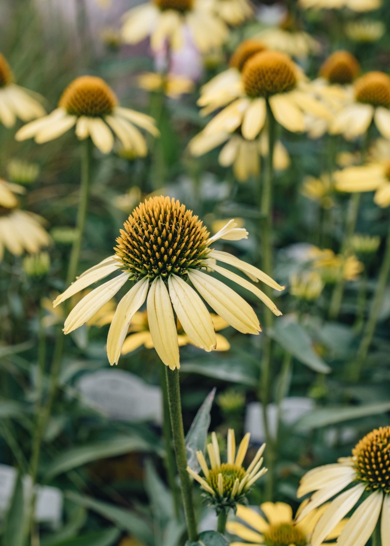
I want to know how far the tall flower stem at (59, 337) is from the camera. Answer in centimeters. Estimated at 54.4 cm.
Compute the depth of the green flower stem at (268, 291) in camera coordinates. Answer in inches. That's 20.1 in.
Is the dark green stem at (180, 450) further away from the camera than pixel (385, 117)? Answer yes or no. No.
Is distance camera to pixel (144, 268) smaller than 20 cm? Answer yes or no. No.
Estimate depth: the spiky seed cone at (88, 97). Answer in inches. Somewhere near 20.8 in.
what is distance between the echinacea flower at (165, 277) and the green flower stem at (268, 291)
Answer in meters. Looks like 0.151 m.
